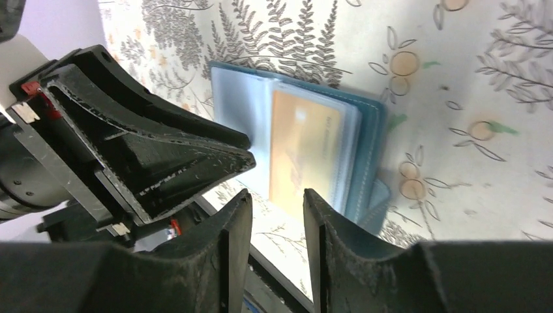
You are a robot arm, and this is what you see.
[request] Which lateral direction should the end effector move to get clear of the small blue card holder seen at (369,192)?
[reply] left
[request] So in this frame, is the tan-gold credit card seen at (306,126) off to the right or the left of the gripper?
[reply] right
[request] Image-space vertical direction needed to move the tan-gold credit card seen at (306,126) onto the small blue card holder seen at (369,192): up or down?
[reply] down
